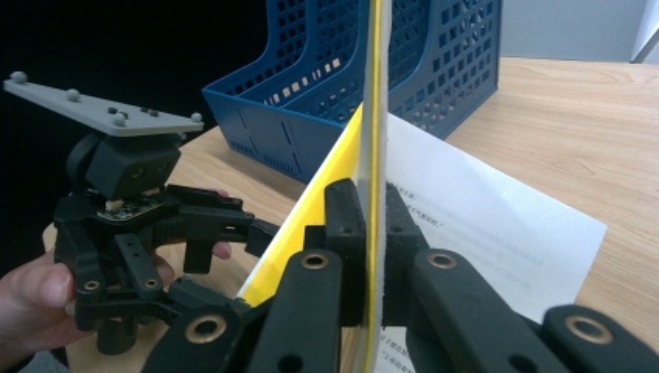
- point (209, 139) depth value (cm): 52
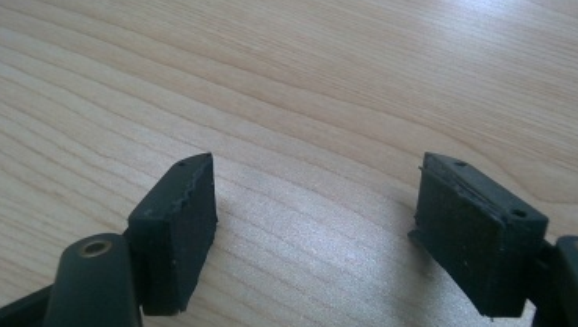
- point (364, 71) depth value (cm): 14
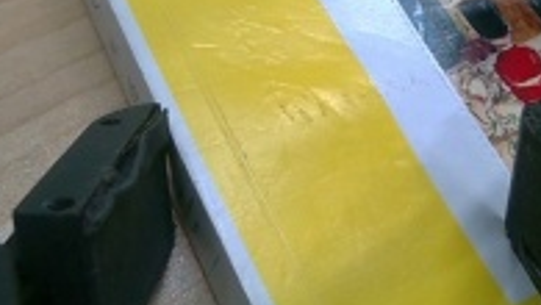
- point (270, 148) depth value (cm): 10
